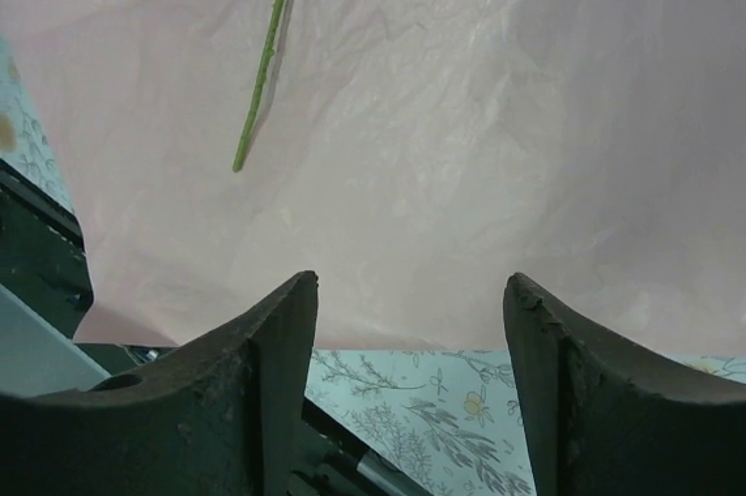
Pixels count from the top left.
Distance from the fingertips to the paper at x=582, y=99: 155 mm.
